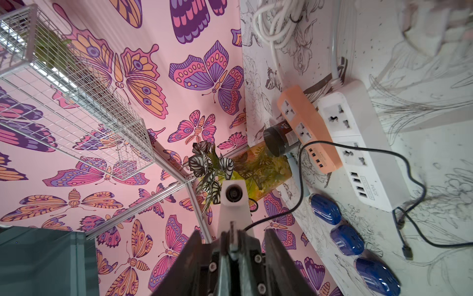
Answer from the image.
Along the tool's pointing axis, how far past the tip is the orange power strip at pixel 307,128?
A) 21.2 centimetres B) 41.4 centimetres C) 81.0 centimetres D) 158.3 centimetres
A) 21.2 centimetres
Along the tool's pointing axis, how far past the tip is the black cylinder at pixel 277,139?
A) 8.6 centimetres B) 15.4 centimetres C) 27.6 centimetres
C) 27.6 centimetres
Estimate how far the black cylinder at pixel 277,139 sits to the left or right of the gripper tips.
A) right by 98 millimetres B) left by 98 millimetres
A) right by 98 millimetres
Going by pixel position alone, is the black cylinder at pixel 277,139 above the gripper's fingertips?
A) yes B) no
A) yes
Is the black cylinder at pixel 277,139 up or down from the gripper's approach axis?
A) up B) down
B) down
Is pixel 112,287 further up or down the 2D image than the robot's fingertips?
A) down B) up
A) down
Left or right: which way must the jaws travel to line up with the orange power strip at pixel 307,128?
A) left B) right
B) right
